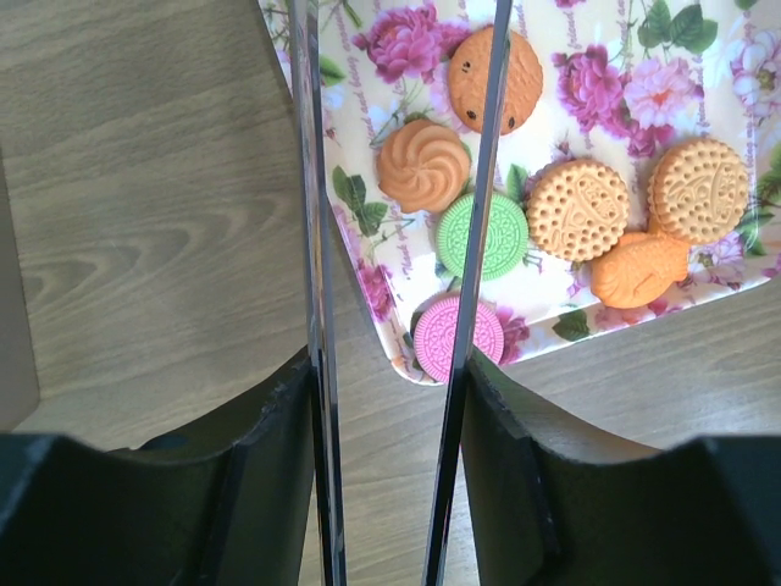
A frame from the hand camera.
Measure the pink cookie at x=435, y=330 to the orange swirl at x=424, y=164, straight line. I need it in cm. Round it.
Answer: About 8 cm.
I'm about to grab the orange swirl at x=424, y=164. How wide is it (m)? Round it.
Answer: 0.04 m or so.
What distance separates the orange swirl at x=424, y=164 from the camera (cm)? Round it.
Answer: I'd estimate 21 cm.
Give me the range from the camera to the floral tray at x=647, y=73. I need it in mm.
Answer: Depth: 213 mm.
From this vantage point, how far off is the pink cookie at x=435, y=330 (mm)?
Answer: Looks like 238 mm.
